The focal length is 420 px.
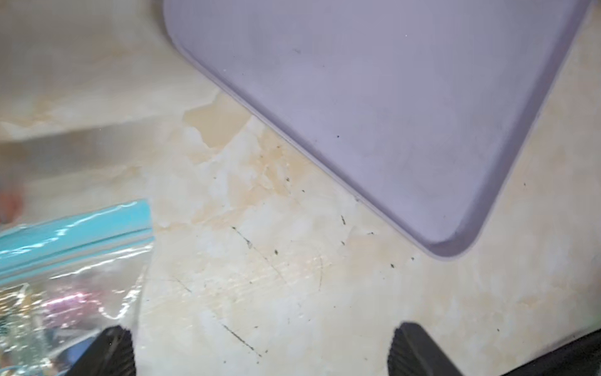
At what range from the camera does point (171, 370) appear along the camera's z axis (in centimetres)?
25.2

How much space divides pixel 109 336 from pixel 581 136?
16.10 inches

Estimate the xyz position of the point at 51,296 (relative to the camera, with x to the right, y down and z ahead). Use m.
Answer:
(-0.126, 0.050, 0.209)

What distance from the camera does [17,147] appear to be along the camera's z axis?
0.197 meters

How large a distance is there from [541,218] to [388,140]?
0.163 meters

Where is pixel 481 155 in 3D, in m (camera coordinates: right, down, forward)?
(0.134, -0.026, 0.334)

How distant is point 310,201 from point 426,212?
93mm

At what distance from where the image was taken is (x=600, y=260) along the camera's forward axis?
1.348 ft

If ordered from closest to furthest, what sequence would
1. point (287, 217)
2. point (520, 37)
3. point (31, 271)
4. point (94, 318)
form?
point (31, 271) < point (94, 318) < point (287, 217) < point (520, 37)

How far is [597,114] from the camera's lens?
15.27 inches

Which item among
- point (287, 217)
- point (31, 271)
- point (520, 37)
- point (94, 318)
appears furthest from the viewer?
point (520, 37)

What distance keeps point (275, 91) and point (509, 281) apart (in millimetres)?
241

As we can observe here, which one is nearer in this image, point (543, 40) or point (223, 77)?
point (223, 77)

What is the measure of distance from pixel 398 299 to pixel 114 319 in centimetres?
18.9

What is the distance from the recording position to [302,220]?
276mm

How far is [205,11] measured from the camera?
226mm

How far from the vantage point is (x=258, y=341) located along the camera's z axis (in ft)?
0.901

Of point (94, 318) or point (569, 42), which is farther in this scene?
point (569, 42)

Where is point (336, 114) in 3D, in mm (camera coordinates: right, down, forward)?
(22, -46, 275)

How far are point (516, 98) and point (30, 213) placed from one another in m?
0.344

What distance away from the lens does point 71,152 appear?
0.684 ft

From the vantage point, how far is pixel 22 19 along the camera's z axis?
18.7 centimetres

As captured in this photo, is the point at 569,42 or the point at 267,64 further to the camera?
the point at 569,42
